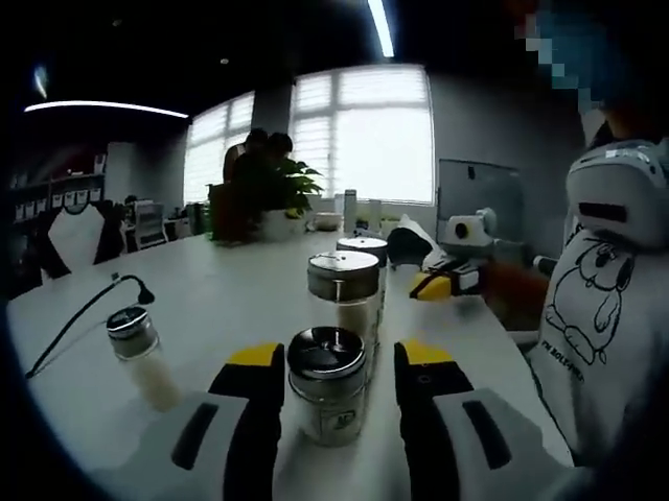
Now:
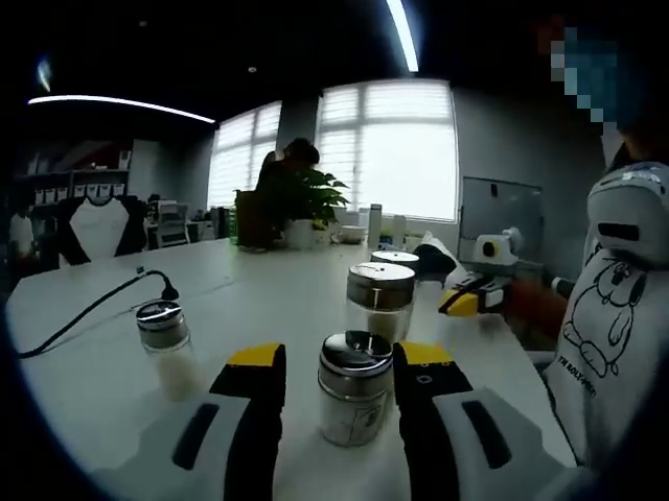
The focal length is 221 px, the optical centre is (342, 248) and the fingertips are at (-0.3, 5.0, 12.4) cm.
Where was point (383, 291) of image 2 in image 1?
[345, 282]
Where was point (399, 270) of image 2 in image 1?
[362, 259]
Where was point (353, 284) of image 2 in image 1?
[314, 276]
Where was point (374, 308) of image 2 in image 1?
[337, 301]
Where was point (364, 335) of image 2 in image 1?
[330, 330]
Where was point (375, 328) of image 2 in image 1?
[344, 321]
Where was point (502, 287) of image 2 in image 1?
[477, 269]
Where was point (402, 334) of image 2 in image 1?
[374, 325]
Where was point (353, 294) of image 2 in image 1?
[315, 287]
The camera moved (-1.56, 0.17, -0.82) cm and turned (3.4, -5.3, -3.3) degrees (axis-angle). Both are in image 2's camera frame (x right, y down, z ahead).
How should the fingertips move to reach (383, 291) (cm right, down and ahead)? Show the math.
In image 1: (345, 282)
Lens distortion: small
With the camera's turn undone = (345, 282) rotated by (-3.4, 5.3, 3.3) degrees = (363, 296)
Disparity in x = 363 − 383 = -20 px
Pixels from centre = 363 − 342 = 21 px
Depth = (focal length × move right − pixels from centre × move ahead) ÷ disparity = (221 × (-1.56) − 21 × (-0.82)) ÷ (-20) = (-344.76 − (-17.22)) ÷ (-20) = -327.54 ÷ (-20) = 16.4 cm
Right of the camera = (x − centre x) × depth ÷ focal length = (383 − 342) × 16.4 ÷ 221 = 3.0 cm
Down from the camera = (y − centre y) × depth ÷ focal length = (291 − 248) × 16.4 ÷ 221 = 3.2 cm
Offset = (right, down, depth) − fingertips = (3.0, 3.2, 16.4) − (-0.3, 5.0, 12.4) = (3.3, -1.8, 4.0) cm
Between the fingers? no
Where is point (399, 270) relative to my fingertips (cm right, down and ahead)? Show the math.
In image 1: (362, 259)
Lens distortion: too large to triangulate
Depth by eye ≈ 17.7 cm
Right of the camera ≈ 4.8 cm
Down from the camera ≈ 1.8 cm
Offset = (right, down, depth) − fingertips = (4.8, 1.8, 17.7) − (-0.3, 5.0, 12.4) = (5.1, -3.2, 5.3) cm
Between the fingers? no
